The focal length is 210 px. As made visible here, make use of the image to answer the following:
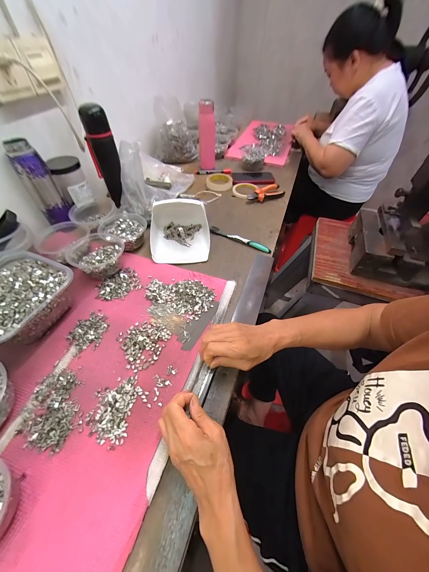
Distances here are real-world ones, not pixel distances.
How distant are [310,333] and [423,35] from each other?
1.86 m

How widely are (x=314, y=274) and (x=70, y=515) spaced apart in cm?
63.3

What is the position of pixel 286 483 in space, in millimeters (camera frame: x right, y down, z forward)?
(139, 380, 408)

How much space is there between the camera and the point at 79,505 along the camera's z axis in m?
0.27

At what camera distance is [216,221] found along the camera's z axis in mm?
631

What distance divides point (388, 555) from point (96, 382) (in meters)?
0.40

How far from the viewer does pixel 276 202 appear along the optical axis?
2.413 feet

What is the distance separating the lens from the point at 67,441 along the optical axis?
305 millimetres

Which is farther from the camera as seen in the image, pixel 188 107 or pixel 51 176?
pixel 188 107

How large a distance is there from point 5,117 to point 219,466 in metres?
0.78

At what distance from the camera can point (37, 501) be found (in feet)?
0.88

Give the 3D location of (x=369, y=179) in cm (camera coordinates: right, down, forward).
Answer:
(68.4, -46.8, 93.6)

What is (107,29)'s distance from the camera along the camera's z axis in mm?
651

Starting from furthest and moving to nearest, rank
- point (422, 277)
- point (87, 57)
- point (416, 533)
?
1. point (87, 57)
2. point (422, 277)
3. point (416, 533)

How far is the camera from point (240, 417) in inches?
31.42

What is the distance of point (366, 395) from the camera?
28.5 cm

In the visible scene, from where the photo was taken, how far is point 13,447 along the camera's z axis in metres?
0.30

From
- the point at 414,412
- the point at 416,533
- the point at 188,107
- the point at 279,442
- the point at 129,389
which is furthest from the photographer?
the point at 188,107

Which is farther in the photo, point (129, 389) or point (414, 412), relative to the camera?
point (129, 389)

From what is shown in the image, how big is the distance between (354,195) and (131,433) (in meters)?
1.23

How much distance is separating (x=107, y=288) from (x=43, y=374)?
0.616 ft

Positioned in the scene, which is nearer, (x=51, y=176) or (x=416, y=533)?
(x=416, y=533)

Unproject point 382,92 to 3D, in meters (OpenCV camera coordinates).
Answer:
(0.591, -0.681, 0.749)
